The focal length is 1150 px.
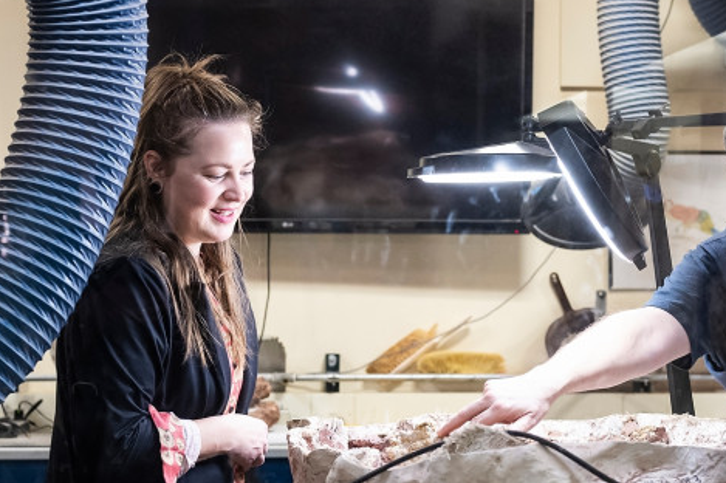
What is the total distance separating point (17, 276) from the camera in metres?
1.65

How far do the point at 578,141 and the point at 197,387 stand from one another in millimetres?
669

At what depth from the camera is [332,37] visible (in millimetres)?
1690

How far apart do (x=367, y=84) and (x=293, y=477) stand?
1.92ft

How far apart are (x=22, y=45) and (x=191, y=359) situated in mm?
487

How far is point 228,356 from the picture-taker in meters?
1.69

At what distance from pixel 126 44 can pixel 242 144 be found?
8.3 inches

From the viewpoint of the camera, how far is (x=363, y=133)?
169 cm

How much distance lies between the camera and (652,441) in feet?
5.50

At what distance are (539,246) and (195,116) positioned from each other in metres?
0.53

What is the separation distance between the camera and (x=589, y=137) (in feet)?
5.69

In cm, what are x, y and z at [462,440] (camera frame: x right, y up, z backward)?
(15, -29, -169)

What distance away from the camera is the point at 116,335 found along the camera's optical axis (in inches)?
65.8

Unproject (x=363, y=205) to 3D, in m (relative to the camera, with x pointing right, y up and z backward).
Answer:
(0.00, 0.05, -1.70)

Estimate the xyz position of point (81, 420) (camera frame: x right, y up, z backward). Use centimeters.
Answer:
(-39, -25, -167)

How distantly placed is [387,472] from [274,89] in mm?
581

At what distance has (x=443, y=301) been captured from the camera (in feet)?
5.57

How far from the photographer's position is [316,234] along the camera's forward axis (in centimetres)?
169
